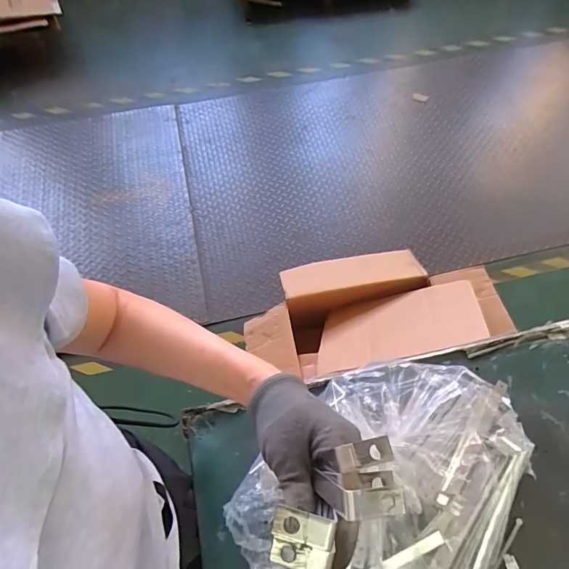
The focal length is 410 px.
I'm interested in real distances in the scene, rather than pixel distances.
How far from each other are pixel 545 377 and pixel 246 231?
1.292 meters

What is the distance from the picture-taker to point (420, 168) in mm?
1981

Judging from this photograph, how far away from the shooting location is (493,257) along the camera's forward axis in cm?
174.8

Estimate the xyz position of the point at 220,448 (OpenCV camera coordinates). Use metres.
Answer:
(-0.097, 0.248, 0.622)

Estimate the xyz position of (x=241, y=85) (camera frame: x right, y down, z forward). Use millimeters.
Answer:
(-238, -1096, 2260)

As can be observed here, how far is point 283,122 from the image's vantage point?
2162 millimetres

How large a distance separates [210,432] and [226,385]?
31.6 centimetres

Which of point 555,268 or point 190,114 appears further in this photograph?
point 190,114

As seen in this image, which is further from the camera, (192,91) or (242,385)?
(192,91)

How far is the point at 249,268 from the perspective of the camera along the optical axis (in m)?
1.682

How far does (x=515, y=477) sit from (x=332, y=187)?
59.09 inches

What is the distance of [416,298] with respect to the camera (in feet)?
4.192

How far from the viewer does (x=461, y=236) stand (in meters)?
1.838

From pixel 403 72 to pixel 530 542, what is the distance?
248.1cm

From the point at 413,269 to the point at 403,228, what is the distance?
0.577 m

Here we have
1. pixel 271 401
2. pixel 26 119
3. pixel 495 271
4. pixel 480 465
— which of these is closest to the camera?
pixel 271 401

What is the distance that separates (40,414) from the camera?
0.233 metres

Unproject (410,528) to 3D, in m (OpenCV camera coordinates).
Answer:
(0.159, 0.309, 0.520)

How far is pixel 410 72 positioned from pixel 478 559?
2.514m

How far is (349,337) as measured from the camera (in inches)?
50.50

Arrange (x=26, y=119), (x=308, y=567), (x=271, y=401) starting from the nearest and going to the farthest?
(x=308, y=567) → (x=271, y=401) → (x=26, y=119)

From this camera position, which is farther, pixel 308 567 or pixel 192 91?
pixel 192 91

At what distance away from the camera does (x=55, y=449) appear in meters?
0.235
